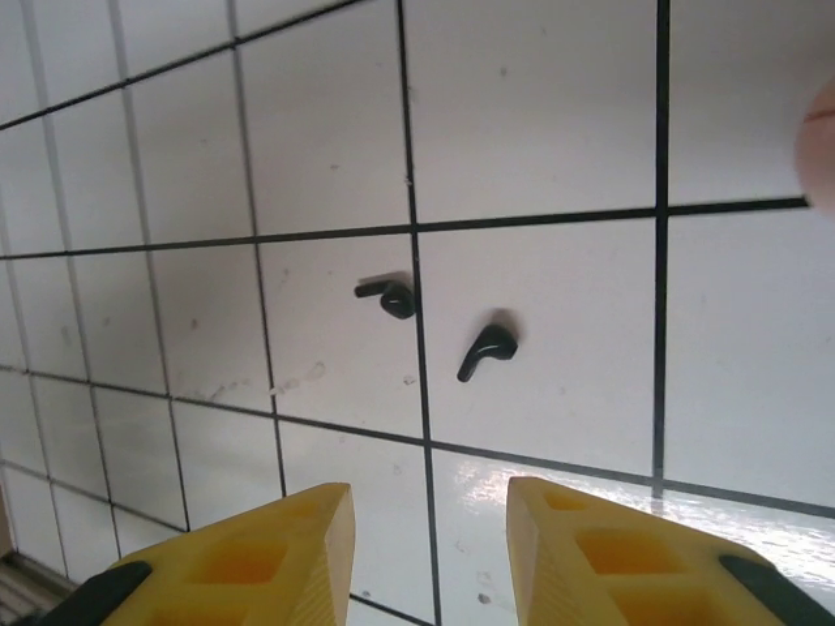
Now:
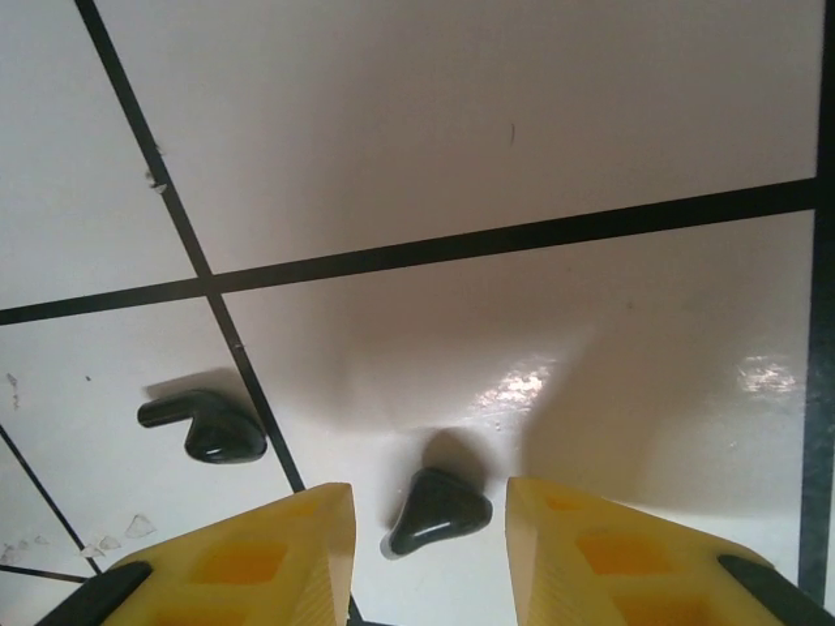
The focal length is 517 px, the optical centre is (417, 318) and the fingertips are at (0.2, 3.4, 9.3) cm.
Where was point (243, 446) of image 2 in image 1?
[407, 308]
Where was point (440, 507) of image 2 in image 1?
[493, 339]
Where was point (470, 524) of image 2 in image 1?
[505, 349]
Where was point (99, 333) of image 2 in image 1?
[347, 248]
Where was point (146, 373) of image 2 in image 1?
[363, 271]
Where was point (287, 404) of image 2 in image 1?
[433, 291]
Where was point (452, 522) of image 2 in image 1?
[498, 346]
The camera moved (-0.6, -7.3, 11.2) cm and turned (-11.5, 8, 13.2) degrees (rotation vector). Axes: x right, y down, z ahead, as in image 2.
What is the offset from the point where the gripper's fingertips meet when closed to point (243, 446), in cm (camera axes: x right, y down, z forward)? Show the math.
In image 1: (407, 308)
Lens distortion: small
Corrected for the turn = (407, 308) rotated by (11.5, -8, -13.2) degrees = (319, 214)
Parallax in y = 214 - 446 = -232 px
Pixels from centre = 214 - 318 = -104 px
Depth = (focal length · move down - pixels from centre · move ahead) / parallax = (517 · (-7.3) - (-104) · 11.2) / (-232) = (-3774.1 - (-1164.8)) / (-232) = -2609.3 / (-232) = 11.2 cm
Right of the camera = (x - centre x) · depth / focal length = (243 - 417) · 11.2 / 517 = -3.8 cm
Down from the camera = (y - centre y) · depth / focal length = (446 - 318) · 11.2 / 517 = 2.8 cm
Offset = (right, down, depth) - fingertips = (-3.8, 2.8, 11.2) - (0.2, 3.4, 9.3) = (-4.0, -0.6, 1.9) cm
Would closing now pinch that exact spot? no
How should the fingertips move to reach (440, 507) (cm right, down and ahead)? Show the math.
In image 1: (493, 339)
Lens distortion: small
Corrected for the turn = (493, 339) rotated by (11.5, -8, -13.2) degrees = (412, 226)
Parallax in y = 226 - 507 = -281 px
Pixels from centre = 226 - 318 = -92 px
Depth = (focal length · move down - pixels from centre · move ahead) / parallax = (517 · (-7.3) - (-92) · 11.2) / (-281) = (-3774.1 - (-1030.4)) / (-281) = -2743.7 / (-281) = 9.8 cm
Right of the camera = (x - centre x) · depth / focal length = (440 - 417) · 9.8 / 517 = 0.4 cm
Down from the camera = (y - centre y) · depth / focal length = (507 - 318) · 9.8 / 517 = 3.6 cm
Offset = (right, down, depth) - fingertips = (0.4, 3.6, 9.8) - (0.2, 3.4, 9.3) = (0.2, 0.2, 0.5) cm
Would closing now pinch that exact spot? yes
